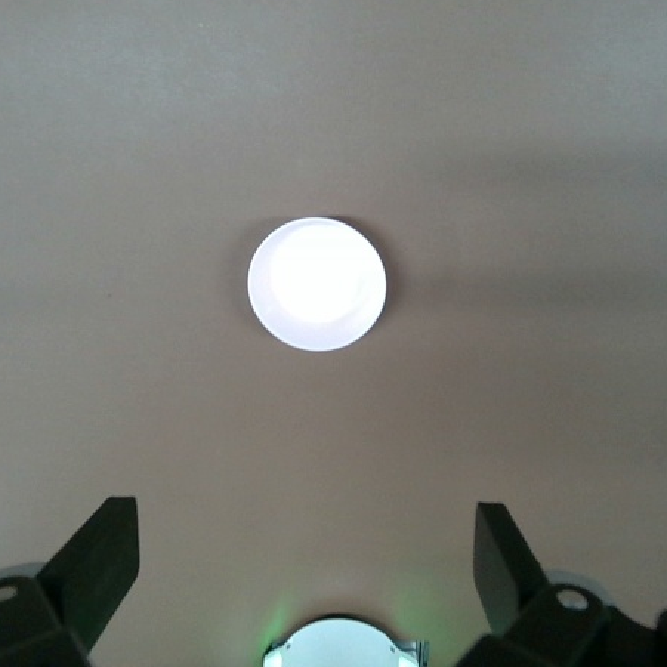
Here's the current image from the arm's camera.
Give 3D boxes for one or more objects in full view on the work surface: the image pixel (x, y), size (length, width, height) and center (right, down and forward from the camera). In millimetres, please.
- white dome-shaped device: [315, 283]; [119, 114, 31]; [-14, -46, 522] mm

